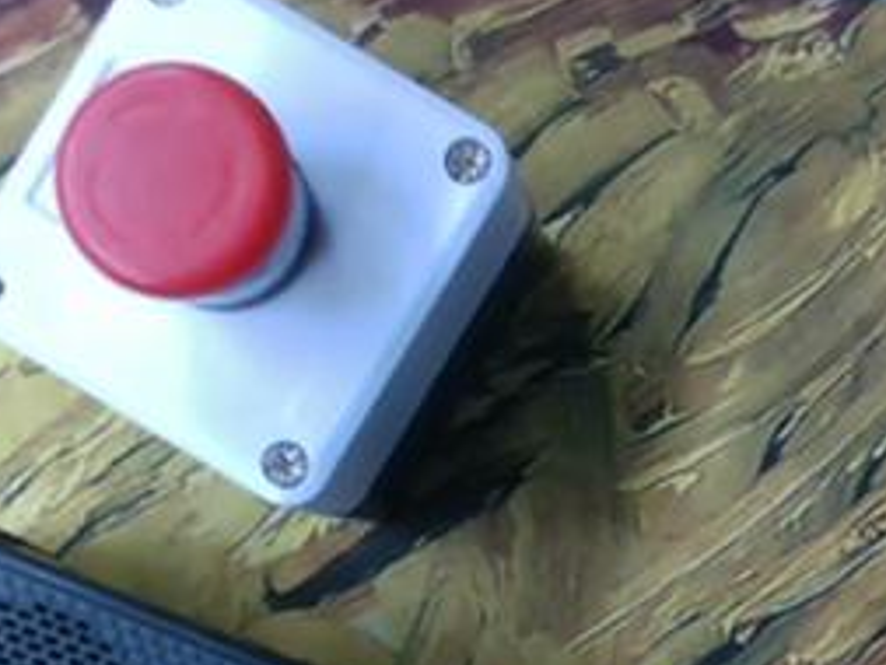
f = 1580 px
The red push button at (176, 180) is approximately 33mm in width.
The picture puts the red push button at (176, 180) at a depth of 228mm.
